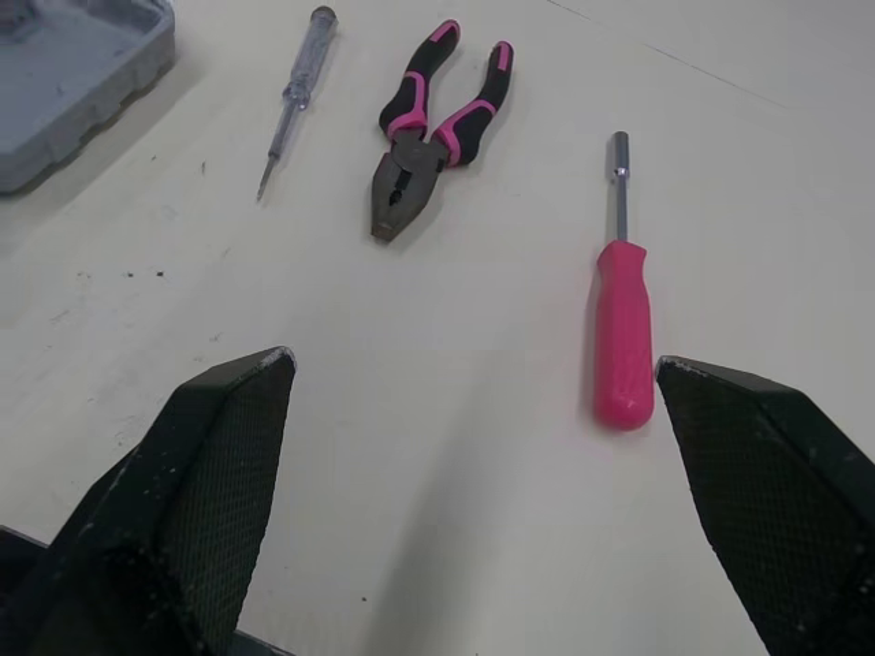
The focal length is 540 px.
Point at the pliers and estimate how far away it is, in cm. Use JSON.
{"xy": [405, 178], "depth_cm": 23.3}
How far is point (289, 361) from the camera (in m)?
0.101
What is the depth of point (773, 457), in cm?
6.8
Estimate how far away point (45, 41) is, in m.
0.227
